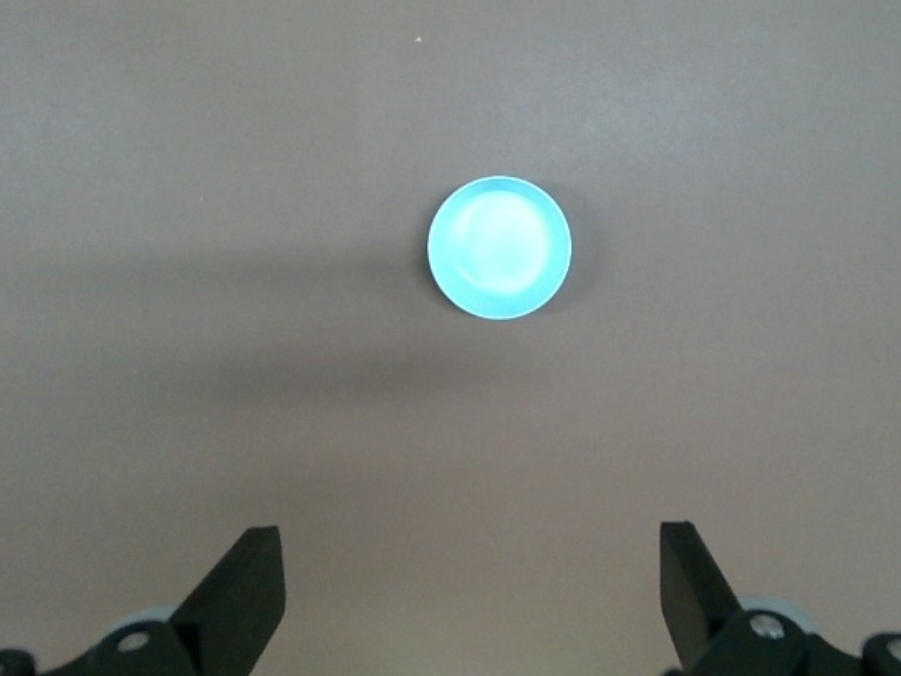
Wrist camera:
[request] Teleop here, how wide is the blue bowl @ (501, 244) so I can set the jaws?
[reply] 12.3 cm
